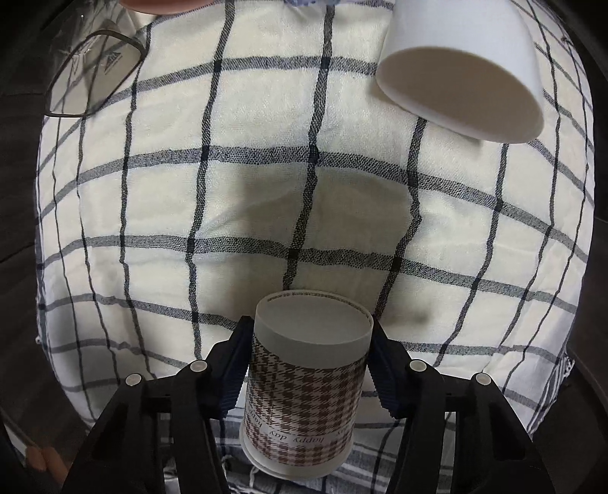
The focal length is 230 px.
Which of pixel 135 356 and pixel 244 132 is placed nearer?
pixel 244 132

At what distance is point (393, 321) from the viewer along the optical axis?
13.1 cm

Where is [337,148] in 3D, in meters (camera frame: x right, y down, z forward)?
(0.014, -0.053, 0.100)

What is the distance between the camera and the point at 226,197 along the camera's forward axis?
111 mm

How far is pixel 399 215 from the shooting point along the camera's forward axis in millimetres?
109

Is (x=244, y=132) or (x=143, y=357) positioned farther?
(x=143, y=357)

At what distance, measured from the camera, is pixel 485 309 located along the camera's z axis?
0.125 metres

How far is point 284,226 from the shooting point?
0.115m

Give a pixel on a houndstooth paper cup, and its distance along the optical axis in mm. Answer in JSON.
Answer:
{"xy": [304, 384], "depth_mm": 79}

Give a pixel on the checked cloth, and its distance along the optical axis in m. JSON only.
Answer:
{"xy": [228, 198], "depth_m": 0.111}

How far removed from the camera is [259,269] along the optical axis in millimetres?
124

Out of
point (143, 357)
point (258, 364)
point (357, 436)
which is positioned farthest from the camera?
point (357, 436)

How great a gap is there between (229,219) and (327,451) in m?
0.130

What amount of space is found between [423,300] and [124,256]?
0.198 m

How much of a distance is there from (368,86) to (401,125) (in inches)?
1.01

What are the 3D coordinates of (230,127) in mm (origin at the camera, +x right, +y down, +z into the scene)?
(-38, -67, 99)

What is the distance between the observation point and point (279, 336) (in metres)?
0.081

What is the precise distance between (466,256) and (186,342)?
195 millimetres

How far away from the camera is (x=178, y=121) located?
0.097 metres
